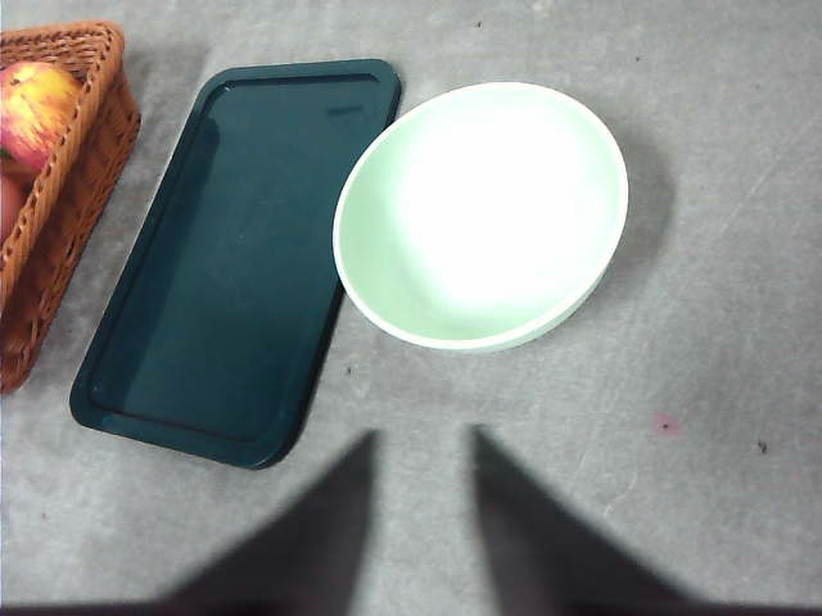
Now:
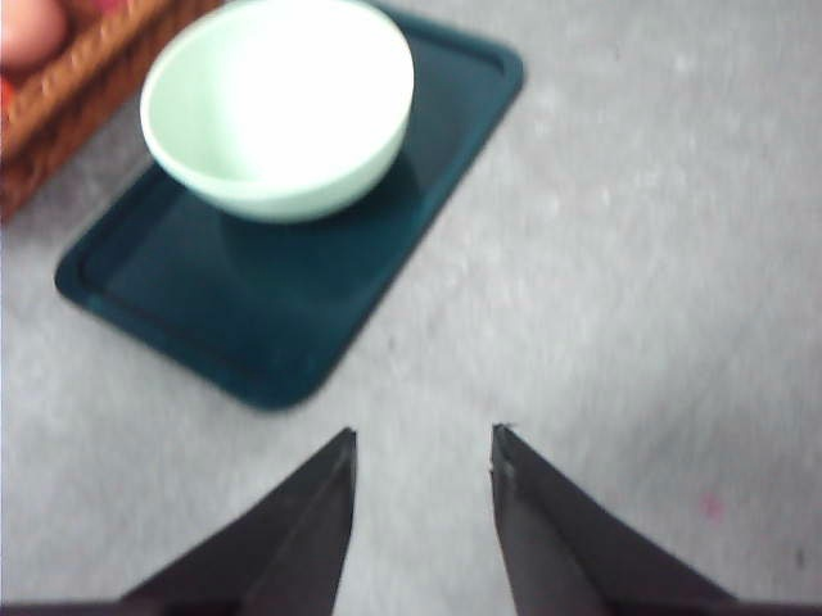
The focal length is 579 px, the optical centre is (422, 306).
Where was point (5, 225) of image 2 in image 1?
[24, 381]
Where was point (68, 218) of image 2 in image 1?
[70, 356]
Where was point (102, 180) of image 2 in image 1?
[87, 313]
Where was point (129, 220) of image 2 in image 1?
[114, 341]
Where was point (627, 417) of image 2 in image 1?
[568, 367]
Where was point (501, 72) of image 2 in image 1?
[377, 84]
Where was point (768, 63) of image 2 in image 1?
out of view
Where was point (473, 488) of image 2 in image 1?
[448, 477]
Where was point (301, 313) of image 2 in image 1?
[266, 372]
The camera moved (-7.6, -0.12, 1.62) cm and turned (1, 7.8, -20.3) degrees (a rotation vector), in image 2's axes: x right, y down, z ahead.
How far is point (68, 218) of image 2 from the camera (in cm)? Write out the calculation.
Same point in image 1: (70, 356)
Lens distortion: small
Corrected for the turn = (70, 356) rotated by (-1, -7.8, 20.3) degrees = (-44, 219)
Disparity in x = -44 - 68 = -112 px
Pixels from centre = -44 - 422 = -466 px
Depth = (focal length · move right - pixels from centre · move ahead) / disparity = (579 · (-7.6) - (-466) · 1.62) / (-112) = (-4400.4 - (-754.92)) / (-112) = -3645.48 / (-112) = 32.5 cm
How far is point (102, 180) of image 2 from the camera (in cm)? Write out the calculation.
Same point in image 1: (87, 313)
Lens distortion: small
Corrected for the turn = (87, 313) rotated by (-1, -7.8, 20.3) degrees = (-7, 182)
Disparity in x = -7 - 102 = -109 px
Pixels from centre = -7 - 422 = -429 px
Depth = (focal length · move right - pixels from centre · move ahead) / disparity = (579 · (-7.6) - (-429) · 1.62) / (-109) = (-4400.4 - (-694.98)) / (-109) = -3705.42 / (-109) = 34.0 cm
